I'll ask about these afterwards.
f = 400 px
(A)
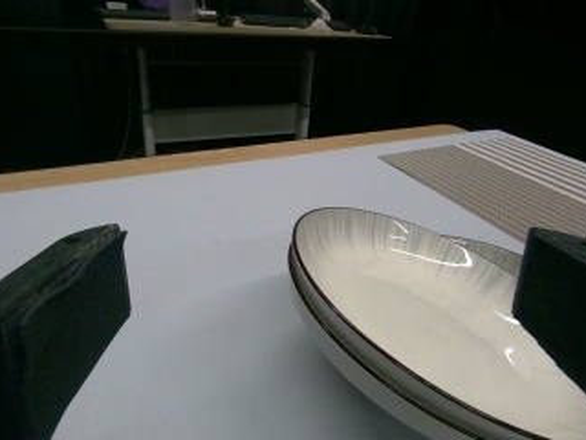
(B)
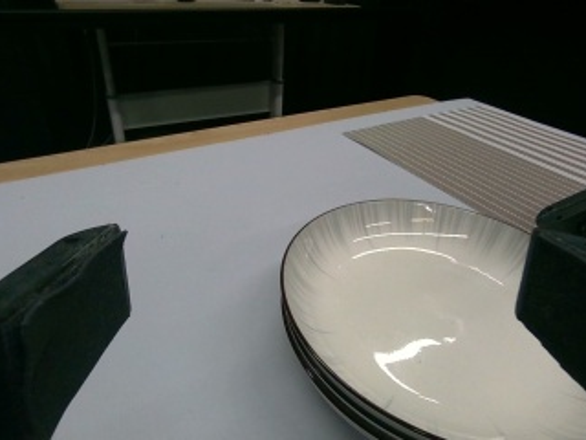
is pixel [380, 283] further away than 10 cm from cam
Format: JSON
{"answer": true}
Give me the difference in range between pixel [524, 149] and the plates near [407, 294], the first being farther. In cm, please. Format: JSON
{"answer_cm": 24.5}
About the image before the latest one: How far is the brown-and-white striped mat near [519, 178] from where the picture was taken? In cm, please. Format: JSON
{"answer_cm": 52.2}
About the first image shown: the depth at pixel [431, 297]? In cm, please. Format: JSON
{"answer_cm": 28.3}
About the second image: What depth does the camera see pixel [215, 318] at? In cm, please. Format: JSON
{"answer_cm": 25.1}
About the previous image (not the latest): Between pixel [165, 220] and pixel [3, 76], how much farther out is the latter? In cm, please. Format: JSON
{"answer_cm": 103.8}
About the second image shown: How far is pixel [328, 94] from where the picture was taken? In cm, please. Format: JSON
{"answer_cm": 191.6}
